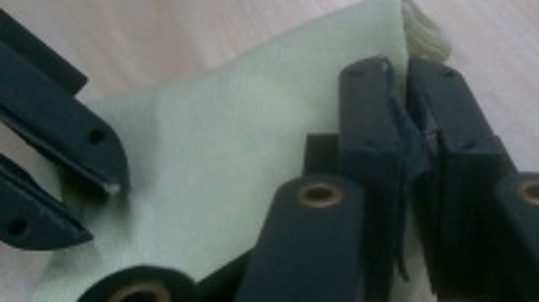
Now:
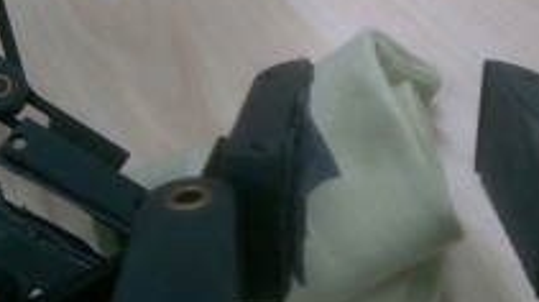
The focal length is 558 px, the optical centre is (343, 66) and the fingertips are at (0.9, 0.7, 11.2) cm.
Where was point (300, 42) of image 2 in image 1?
out of view
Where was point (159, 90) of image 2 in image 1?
[127, 17]
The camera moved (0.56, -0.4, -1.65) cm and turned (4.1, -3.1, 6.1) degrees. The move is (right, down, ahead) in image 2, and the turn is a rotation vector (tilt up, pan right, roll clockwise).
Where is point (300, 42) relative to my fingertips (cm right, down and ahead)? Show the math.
Match in image 1: out of view, so can't triangulate
Depth ≈ 17.4 cm
Right of the camera = (x - centre x) * depth / focal length = (300 - 343) * 17.4 / 558 = -1.3 cm
Down from the camera = (y - centre y) * depth / focal length = (42 - 66) * 17.4 / 558 = -0.7 cm
Offset = (right, down, depth) - fingertips = (-1.3, -0.7, 17.4) - (0.9, 0.7, 11.2) = (-2.2, -1.4, 6.2) cm
Would closing now pinch that exact spot? no
